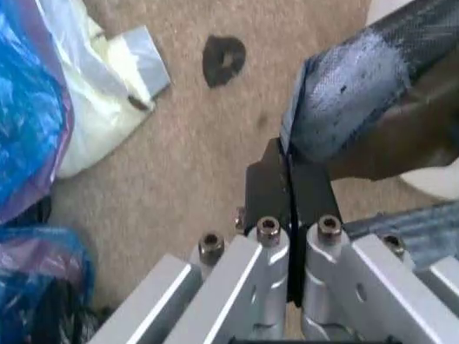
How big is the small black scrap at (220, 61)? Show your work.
Physical span: about 5.8 cm
Edge pixels: (202, 61), (244, 61)
Span in pixels = 244 - 202 = 42 px
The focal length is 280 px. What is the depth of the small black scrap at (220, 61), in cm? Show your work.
Depth = focal length * physical span / span in pixels = 280 * 5.8 / 42 = 38.7 cm
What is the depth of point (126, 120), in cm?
35.2
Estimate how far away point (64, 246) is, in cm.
30.0
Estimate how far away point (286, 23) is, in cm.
40.0
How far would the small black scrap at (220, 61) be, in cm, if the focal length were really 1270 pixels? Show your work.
Depth = focal length * physical span / span in pixels = 1270 * 5.8 / 42 = 175.4 cm
